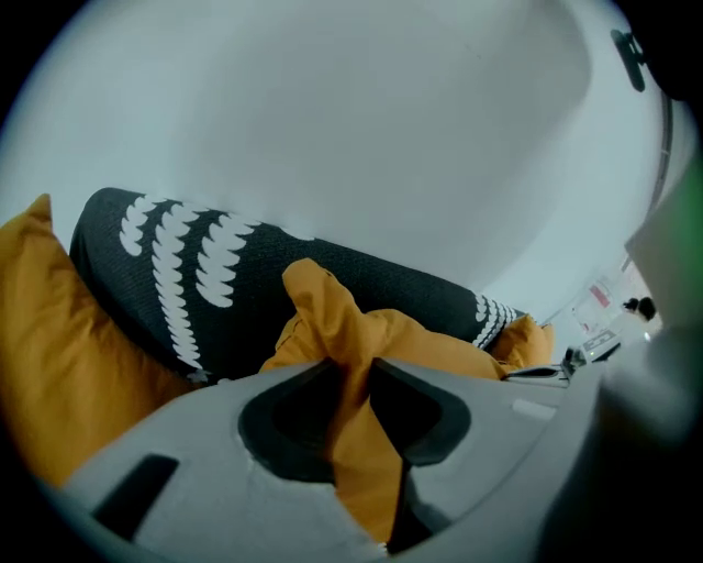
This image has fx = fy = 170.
Q1. The surface at (365, 185) further away than the surface at (287, 163)? Yes or no?
A1. Yes.

Q2. Can you tell how far the surface at (234, 169) is from the camera?
A2. Around 13.8 centimetres.

Q3. Where along the depth axis is the surface at (386, 173), counting from the camera?
A3. Around 16.4 centimetres.

Q4. From the camera, how far is the surface at (464, 175)?
A4. Around 16.7 centimetres.

